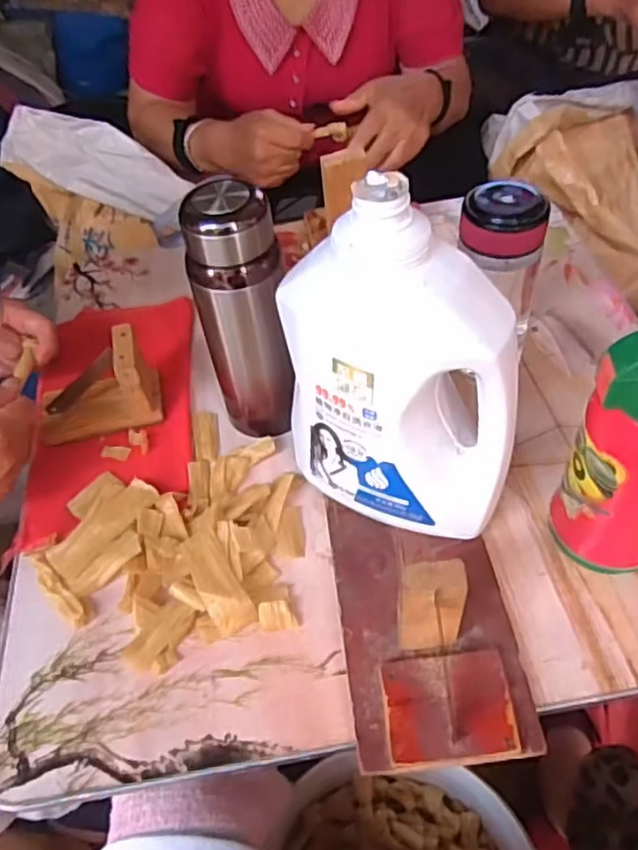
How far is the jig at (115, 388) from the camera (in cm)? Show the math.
Opposite edges: (42, 402), (159, 378)
Actual span ~ 10.9 cm
Span in the image = sqrt((159 - 42)**2 + (402 - 378)**2) = 119 px
Focal length ~ 670 px
Depth = focal length * actual span / span in the image = 670 * 10.9 / 119 = 61.4 cm
